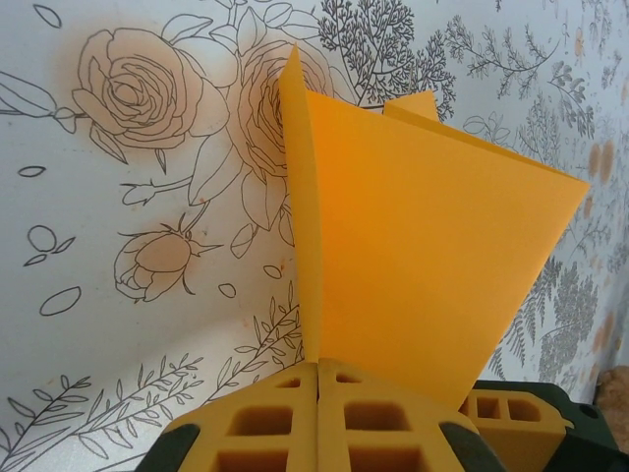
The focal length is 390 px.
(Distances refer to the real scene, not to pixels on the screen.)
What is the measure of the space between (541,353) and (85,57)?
341mm

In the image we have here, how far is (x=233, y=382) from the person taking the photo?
114 mm

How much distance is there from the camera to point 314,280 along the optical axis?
106 mm

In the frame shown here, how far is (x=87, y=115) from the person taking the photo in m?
0.081

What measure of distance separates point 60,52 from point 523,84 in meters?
0.222

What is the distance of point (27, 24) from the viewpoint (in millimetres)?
72

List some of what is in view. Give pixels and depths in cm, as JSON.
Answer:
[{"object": "folded sheet", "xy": [423, 256], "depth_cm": 10.1}]

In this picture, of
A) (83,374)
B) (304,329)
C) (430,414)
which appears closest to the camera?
(430,414)

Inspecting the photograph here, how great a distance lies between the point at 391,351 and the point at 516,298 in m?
0.036

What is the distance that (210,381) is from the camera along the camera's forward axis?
0.109 meters

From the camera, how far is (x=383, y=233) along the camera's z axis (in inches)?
3.97

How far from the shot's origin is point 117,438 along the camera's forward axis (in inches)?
3.70

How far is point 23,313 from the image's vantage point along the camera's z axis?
0.256 ft

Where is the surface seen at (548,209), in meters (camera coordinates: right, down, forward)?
(0.060, -0.007, 0.097)

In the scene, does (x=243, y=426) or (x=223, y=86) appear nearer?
(x=243, y=426)

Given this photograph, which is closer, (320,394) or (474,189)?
(320,394)

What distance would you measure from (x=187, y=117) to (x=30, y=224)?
0.041 meters

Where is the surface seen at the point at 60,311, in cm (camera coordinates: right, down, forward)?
(-5.4, 1.6, 8.2)
